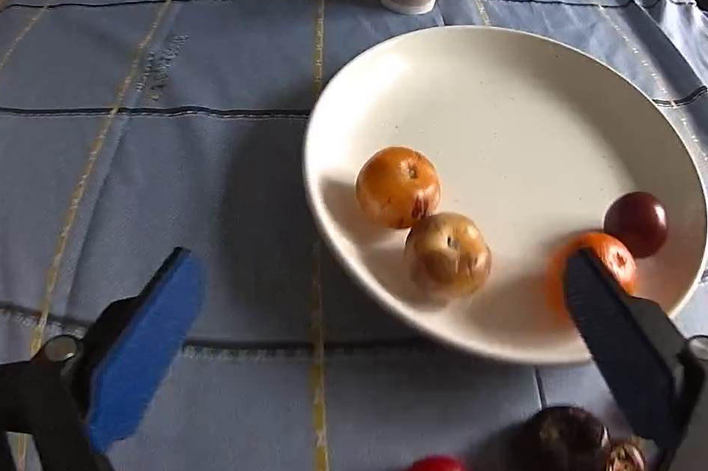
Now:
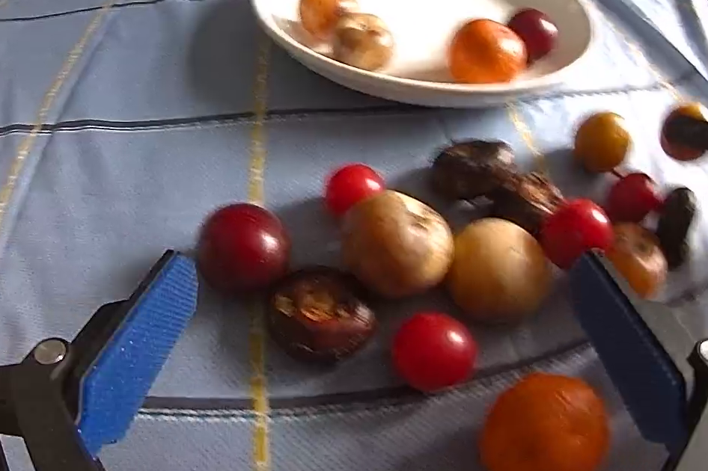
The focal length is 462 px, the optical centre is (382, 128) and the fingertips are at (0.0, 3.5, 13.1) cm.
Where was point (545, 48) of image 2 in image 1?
[656, 247]
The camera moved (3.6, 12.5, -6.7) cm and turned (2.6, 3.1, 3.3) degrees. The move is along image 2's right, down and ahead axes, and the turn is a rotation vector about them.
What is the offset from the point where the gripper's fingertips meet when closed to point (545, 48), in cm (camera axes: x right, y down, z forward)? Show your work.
Match in image 1: (656, 247)
Lens distortion: too large to triangulate
Depth by eye: about 29.8 cm
Right of the camera: about 11.1 cm
Down from the camera: about -5.4 cm
Offset = (right, down, depth) - fingertips = (11.1, -5.4, 29.8) - (0.0, 3.5, 13.1) = (11.1, -8.9, 16.7) cm
Between the fingers? no
